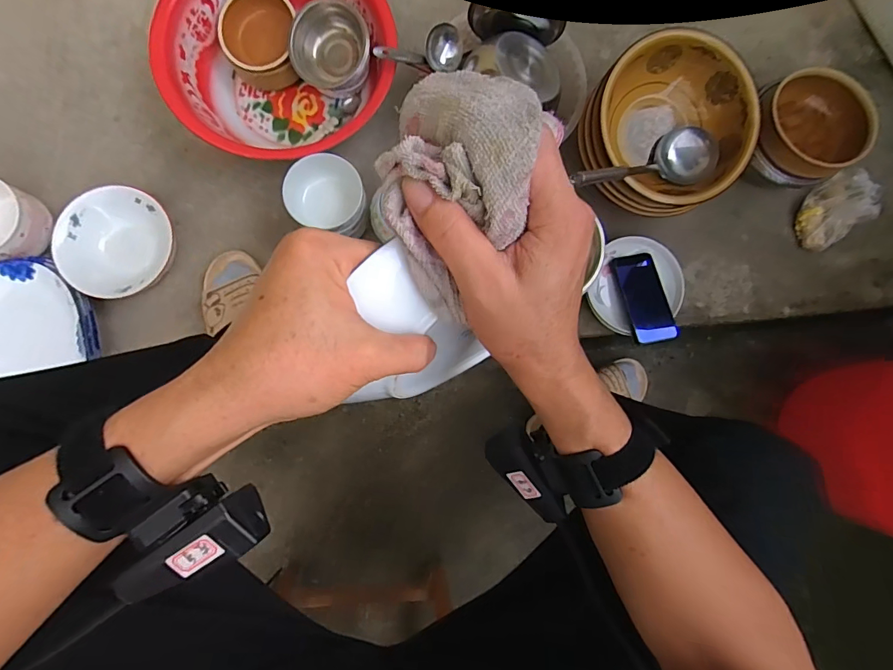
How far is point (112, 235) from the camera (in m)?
0.68
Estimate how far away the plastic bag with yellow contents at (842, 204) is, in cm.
77.4
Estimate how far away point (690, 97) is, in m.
0.63
